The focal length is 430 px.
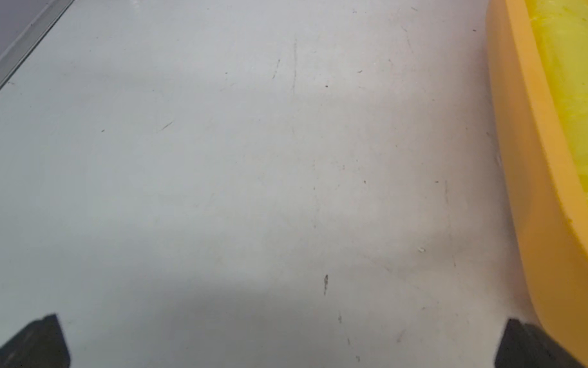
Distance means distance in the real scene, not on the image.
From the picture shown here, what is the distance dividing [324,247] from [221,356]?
2.18 inches

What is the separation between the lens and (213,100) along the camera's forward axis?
242mm

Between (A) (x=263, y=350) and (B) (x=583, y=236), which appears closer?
(B) (x=583, y=236)

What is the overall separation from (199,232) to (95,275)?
0.045 metres

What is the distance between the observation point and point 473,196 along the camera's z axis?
7.98 inches

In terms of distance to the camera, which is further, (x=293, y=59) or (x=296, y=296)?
(x=293, y=59)

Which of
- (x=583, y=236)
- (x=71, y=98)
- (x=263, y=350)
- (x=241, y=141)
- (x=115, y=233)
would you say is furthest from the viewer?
(x=71, y=98)

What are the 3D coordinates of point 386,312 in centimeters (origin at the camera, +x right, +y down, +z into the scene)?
(3.6, 4.5, 17.8)

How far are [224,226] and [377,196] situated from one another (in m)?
0.071

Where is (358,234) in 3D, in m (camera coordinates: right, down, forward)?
(0.028, 0.019, 0.195)

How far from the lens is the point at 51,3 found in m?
0.309

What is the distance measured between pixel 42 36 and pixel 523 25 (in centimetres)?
28.9

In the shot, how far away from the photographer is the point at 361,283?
184mm

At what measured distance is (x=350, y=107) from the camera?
0.234 metres

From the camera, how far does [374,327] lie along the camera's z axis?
0.176m

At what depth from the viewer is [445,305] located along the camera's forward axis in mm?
179

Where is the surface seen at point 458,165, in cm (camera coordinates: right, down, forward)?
(8.0, -0.9, 21.2)

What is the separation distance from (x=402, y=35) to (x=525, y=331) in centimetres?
20.9

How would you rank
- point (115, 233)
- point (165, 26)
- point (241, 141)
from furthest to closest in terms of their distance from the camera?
point (165, 26), point (241, 141), point (115, 233)

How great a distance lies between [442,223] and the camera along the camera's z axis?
196mm

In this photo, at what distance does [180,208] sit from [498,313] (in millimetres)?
140

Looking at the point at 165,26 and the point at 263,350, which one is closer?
the point at 263,350

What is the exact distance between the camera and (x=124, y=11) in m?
0.292
